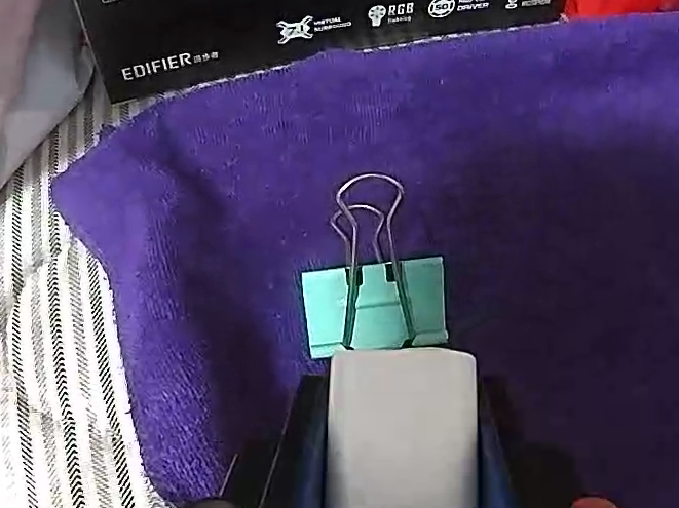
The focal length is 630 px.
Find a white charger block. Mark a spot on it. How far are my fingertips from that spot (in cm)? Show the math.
Where the fingertips would meet: pixel (398, 397), depth ≈ 13.1 cm
White charger block: pixel (401, 408), depth ≈ 10.3 cm
Forward = object depth − fingertip depth = 10.3 − 13.1 = -2.8 cm
Right of the fingertips ≈ 0.1 cm
Down from the fingertips ≈ -0.5 cm
Total distance = √(forward² + right² + down²) = √((-2.8)² + 0.1² + (-0.5)²) = 2.8 cm
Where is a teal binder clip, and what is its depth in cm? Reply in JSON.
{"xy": [361, 307], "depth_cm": 18.0}
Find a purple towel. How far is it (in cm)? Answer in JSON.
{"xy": [572, 167], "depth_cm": 22.9}
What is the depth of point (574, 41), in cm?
22.7
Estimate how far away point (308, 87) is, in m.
0.204
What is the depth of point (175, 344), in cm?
15.2
